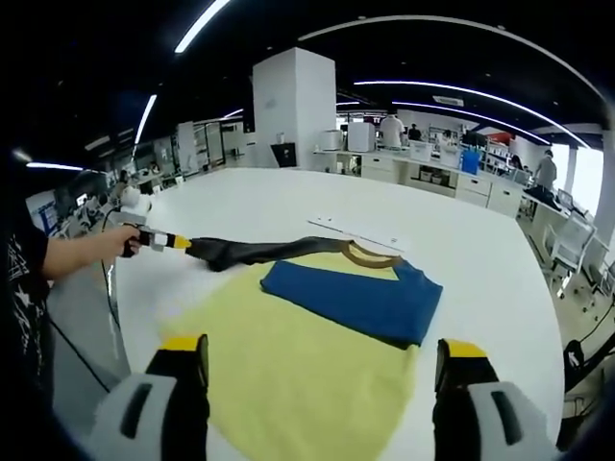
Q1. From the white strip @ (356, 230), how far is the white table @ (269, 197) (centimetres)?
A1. It comes to 46.2 cm.

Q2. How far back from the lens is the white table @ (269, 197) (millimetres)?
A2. Somewhere near 835 mm.

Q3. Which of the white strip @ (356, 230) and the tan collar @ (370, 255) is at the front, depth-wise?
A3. The tan collar, I think.

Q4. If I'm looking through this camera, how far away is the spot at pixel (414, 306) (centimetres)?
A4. Looks like 29.4 cm.

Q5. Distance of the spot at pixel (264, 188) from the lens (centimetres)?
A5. It's 96.4 cm away.

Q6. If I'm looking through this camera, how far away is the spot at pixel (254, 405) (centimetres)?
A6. It's about 17.5 cm away.

